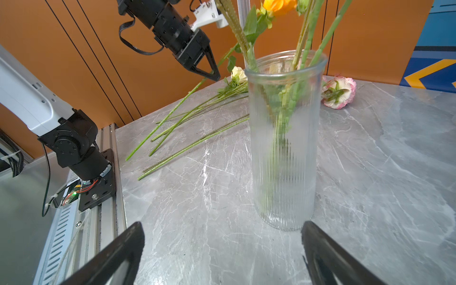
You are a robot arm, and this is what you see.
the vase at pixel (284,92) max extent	208 mm
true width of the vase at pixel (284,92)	66 mm
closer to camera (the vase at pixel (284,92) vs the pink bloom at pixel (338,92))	the vase
